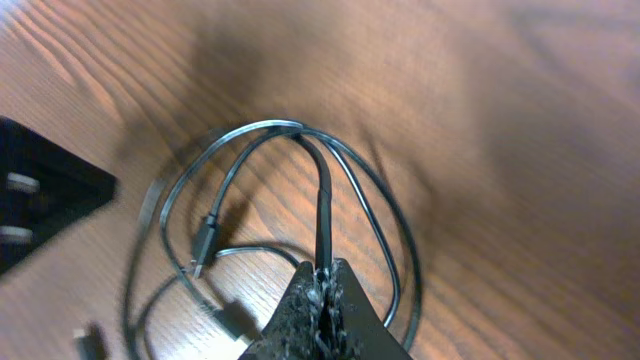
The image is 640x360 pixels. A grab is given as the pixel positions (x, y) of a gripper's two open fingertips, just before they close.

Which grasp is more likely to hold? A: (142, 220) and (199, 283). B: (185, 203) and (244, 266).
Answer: B

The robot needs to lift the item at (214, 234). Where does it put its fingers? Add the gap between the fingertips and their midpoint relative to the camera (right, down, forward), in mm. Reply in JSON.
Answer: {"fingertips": [[187, 228], [235, 245]], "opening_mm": 36, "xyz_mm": [-71, 39, 217]}

